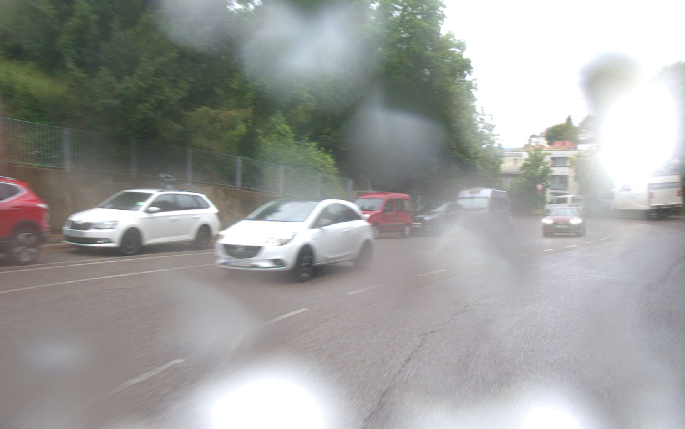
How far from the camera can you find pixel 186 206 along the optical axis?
1628 centimetres

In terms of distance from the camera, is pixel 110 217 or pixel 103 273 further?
pixel 110 217

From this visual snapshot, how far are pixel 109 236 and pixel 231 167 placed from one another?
35.3 ft

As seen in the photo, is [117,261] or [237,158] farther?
[237,158]

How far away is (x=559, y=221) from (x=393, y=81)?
11266 mm

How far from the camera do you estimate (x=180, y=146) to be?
2150 cm

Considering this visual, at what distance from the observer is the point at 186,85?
18.9m

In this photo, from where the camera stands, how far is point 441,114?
120ft

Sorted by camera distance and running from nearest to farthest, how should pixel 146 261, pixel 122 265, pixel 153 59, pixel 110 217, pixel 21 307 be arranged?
pixel 21 307 → pixel 122 265 → pixel 146 261 → pixel 110 217 → pixel 153 59

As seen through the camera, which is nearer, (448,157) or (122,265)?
(122,265)

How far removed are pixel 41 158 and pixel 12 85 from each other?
2.50m

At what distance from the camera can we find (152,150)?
73.0 feet

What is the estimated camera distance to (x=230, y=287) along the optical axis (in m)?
9.78

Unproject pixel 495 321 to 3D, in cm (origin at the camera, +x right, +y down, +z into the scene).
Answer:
(199, 132, 810)

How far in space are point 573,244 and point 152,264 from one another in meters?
15.0

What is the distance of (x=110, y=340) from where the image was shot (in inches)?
250

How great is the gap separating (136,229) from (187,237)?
66.9 inches

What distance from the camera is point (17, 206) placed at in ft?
37.6

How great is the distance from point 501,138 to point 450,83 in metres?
9.84

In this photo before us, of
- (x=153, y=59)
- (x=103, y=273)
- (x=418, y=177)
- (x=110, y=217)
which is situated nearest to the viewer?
(x=103, y=273)

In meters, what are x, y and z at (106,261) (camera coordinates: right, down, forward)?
(-4.82, 0.93, 12.75)

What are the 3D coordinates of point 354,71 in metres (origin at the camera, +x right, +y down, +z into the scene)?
(0.67, -7.75, 35.24)

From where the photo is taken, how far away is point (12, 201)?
11.4 metres
